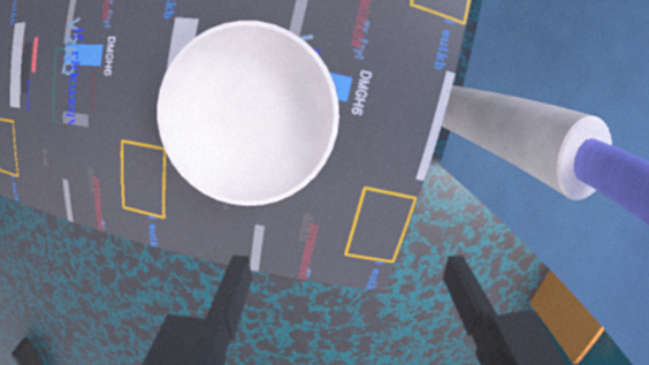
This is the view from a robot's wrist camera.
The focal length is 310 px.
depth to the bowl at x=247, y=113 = 240mm.
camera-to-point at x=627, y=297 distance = 268mm.
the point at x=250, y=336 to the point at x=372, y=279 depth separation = 1000mm.
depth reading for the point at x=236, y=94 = 235mm.
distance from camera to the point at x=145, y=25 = 214mm.
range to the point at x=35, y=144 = 244mm.
